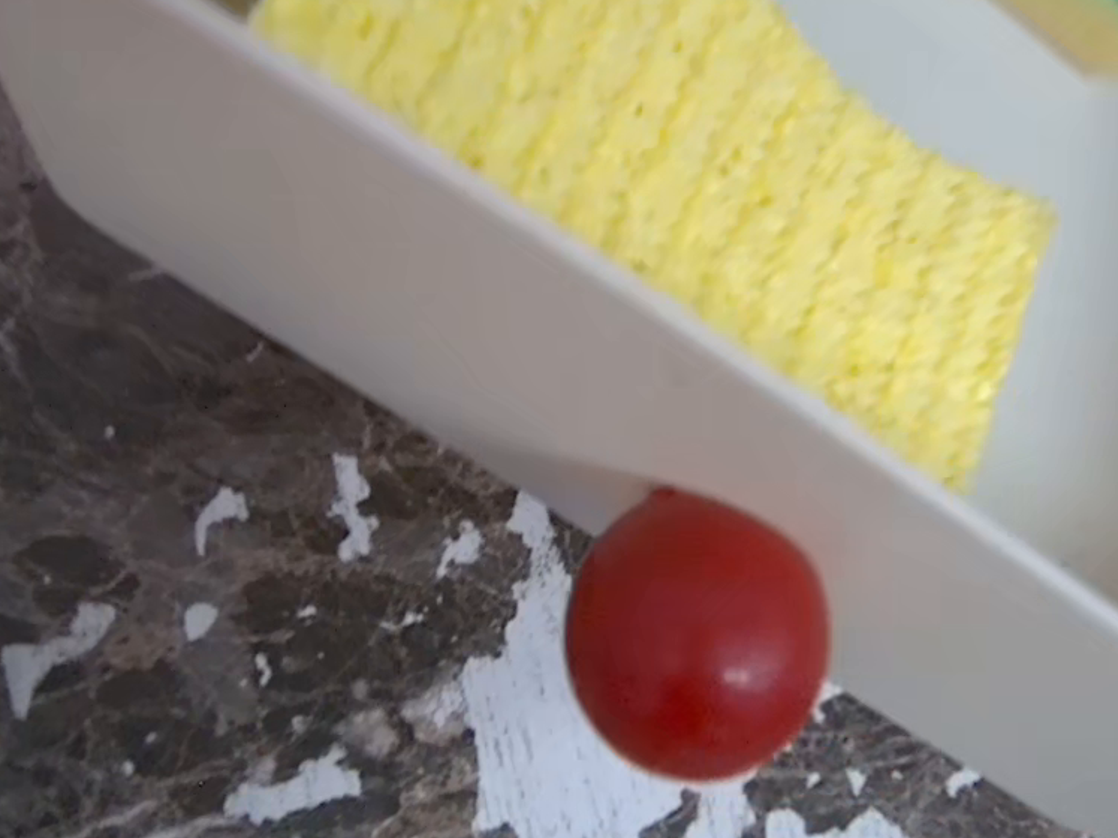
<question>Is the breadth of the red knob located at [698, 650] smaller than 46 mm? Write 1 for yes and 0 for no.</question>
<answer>1</answer>
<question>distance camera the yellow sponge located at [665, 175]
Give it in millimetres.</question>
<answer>135 mm</answer>
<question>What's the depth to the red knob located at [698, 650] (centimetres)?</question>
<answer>10.5 cm</answer>
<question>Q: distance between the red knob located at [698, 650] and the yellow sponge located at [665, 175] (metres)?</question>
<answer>0.061 m</answer>
